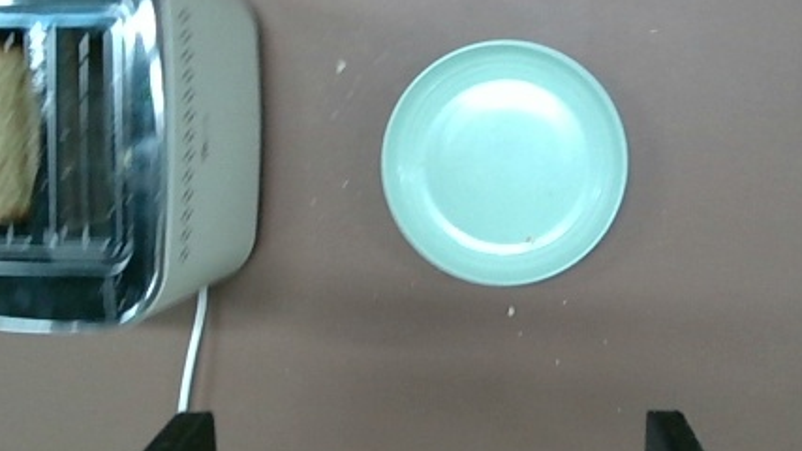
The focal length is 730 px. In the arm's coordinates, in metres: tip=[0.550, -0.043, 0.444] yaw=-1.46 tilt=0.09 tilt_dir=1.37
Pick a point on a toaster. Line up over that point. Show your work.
Toaster: pixel (141, 53)
Where the gripper would land: (512, 192)
Offset right in the picture ~ -0.219 m
Offset up in the picture ~ 0.108 m
Picture right, in the arm's axes = (cos(yaw), sin(yaw)) = (cos(-1.46), sin(-1.46)) = (0.111, -0.994)
Picture up, in the arm's axes = (-sin(yaw), cos(yaw)) = (0.994, 0.111)
Move = offset right * picture right + offset up * picture up = -0.219 * (0.111, -0.994) + 0.108 * (0.994, 0.111) = (0.083, 0.230) m
New position = tip + move = (0.550, -0.043) + (0.083, 0.230) = (0.633, 0.187) m
Distance to move = sqrt(0.083**2 + 0.230**2) = 0.245 m
Lined up before the move (within 0.02 m)? 0.245 >= 0.02, so no
